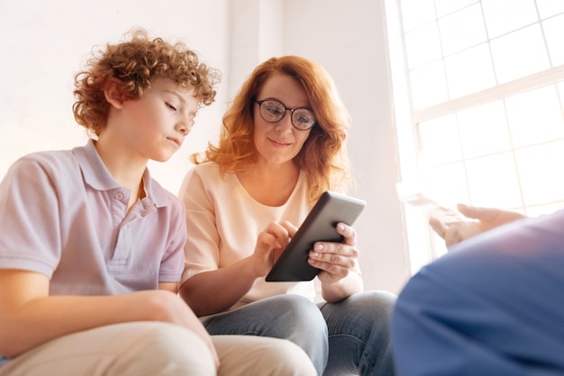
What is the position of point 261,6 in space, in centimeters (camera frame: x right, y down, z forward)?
(-14, -127, 307)

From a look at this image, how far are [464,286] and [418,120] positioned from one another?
7.83ft

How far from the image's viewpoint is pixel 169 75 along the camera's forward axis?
3.30ft

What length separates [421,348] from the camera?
0.30 m

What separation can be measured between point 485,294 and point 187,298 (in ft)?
2.84

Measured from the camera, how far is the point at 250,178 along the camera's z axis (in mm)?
1329

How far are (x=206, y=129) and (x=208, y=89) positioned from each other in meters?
1.64

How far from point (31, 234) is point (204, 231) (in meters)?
0.53

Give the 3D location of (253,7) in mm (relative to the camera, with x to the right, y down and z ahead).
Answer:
(-199, -1266, 3070)

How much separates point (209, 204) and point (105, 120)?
1.16ft

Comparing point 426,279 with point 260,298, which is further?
point 260,298

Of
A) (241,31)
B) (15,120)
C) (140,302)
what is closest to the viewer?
(140,302)

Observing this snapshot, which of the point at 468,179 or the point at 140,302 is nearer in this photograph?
the point at 140,302

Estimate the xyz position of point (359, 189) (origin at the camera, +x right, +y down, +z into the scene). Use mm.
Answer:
(429, 7, 2414)

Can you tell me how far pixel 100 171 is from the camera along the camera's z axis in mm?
865

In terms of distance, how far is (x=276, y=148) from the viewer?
1.30 m

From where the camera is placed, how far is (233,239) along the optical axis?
120 centimetres

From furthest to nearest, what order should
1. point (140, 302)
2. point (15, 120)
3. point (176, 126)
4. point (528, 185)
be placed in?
1. point (528, 185)
2. point (15, 120)
3. point (176, 126)
4. point (140, 302)

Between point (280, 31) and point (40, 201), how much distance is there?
110 inches

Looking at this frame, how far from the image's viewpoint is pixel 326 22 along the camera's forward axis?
2.96 m

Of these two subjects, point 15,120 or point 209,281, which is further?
point 15,120

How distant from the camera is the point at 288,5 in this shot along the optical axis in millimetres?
3275

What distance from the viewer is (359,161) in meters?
2.46
